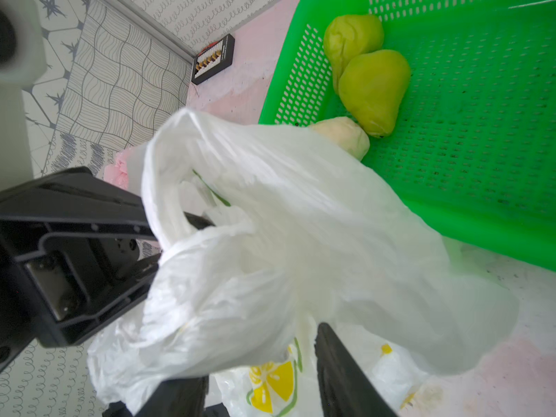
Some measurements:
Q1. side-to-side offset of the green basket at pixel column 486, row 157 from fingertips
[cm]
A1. right 22.2 centimeters

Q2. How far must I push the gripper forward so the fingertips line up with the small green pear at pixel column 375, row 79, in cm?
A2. 22.0 centimeters

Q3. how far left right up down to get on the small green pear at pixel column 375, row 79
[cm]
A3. right 12.2 centimeters, up 8.8 centimeters

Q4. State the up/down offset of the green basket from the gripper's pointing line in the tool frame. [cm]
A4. up 2.4 centimeters

